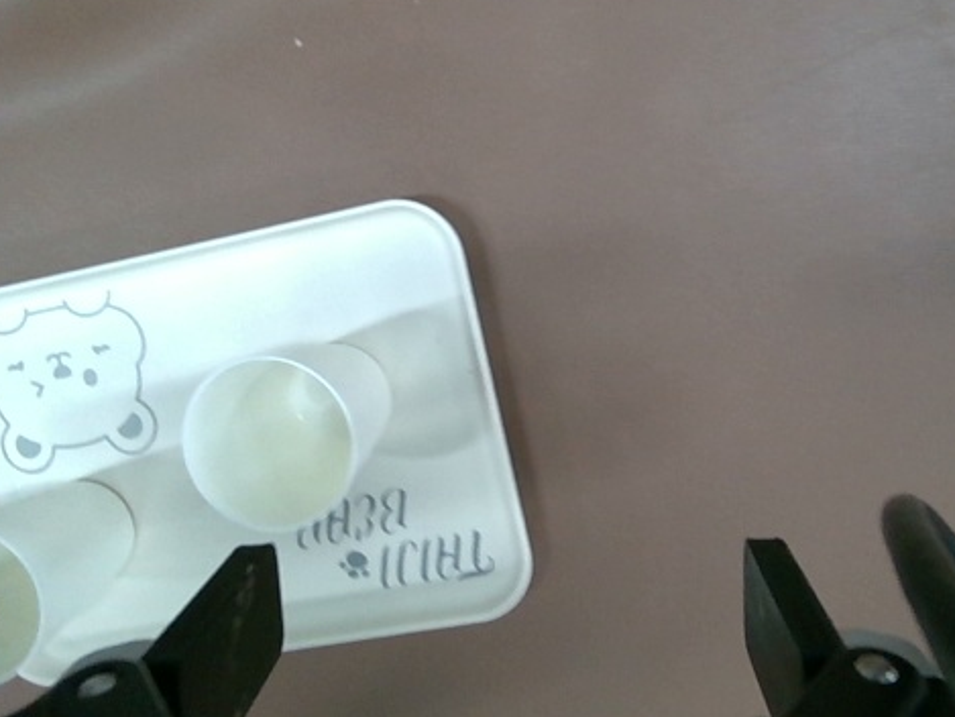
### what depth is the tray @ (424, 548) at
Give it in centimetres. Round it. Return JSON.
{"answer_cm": 41}

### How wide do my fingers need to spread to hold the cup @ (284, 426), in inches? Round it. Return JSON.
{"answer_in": 4}

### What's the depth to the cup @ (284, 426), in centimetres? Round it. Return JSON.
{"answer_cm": 41}

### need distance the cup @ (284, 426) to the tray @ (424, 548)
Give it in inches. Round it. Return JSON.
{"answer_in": 4}

